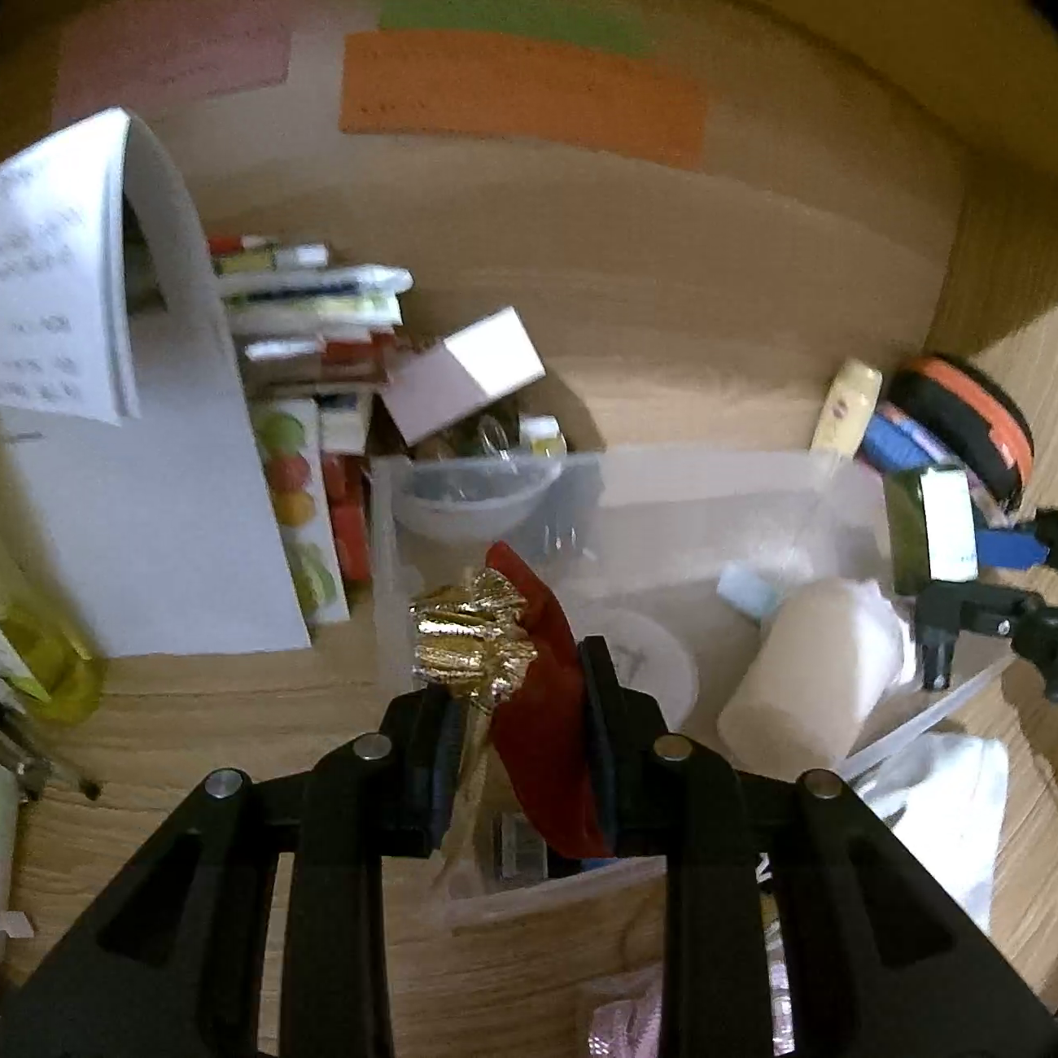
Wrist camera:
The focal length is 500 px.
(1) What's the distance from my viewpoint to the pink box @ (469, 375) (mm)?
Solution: 213 mm
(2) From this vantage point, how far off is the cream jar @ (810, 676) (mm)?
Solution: 150 mm
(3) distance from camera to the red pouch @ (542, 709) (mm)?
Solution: 90 mm
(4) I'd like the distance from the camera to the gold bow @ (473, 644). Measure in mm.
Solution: 96 mm
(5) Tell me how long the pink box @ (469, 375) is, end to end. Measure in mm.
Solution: 70 mm
